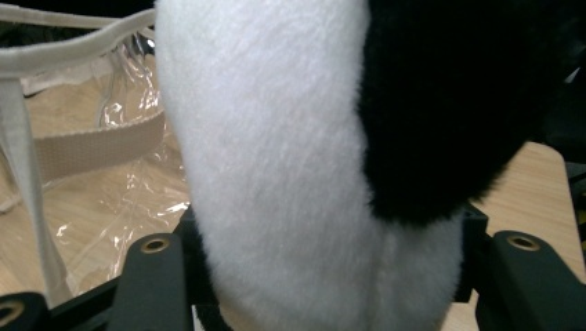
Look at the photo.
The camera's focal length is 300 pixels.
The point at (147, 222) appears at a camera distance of 30.4 cm.
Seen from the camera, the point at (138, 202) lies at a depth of 32.7 cm.
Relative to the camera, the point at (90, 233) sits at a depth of 29.6 cm.
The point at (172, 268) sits 6.3 cm from the camera.
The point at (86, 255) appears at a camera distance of 27.6 cm.
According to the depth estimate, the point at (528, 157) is 37.7 cm from the camera.
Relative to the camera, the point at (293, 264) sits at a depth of 6.4 cm.
